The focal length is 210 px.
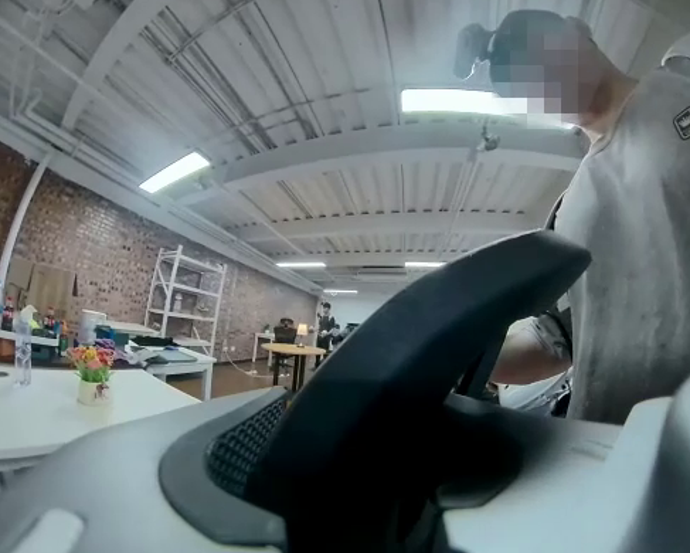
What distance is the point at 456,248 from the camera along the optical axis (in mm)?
4517

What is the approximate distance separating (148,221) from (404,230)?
4.15m

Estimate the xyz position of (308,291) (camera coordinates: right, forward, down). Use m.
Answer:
(-0.929, 5.329, 0.372)

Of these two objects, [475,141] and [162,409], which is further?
[475,141]

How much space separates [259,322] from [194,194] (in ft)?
12.32

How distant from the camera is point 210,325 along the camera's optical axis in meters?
3.91

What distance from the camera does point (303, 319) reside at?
205.37 inches

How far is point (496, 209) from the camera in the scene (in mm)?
2890

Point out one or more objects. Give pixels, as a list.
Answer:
- backrest [422, 355]

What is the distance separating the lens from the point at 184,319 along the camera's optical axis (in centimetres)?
335.7

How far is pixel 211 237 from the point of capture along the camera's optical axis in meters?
3.86

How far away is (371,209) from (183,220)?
3310mm

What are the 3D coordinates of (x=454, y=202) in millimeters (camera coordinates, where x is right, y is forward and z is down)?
(1620, 2933, -1120)

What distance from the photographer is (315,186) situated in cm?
292.5

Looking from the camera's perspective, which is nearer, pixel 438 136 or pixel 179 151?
pixel 438 136

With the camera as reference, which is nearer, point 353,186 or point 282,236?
point 353,186

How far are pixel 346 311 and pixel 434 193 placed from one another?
339.3 cm

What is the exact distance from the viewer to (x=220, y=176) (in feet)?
8.01
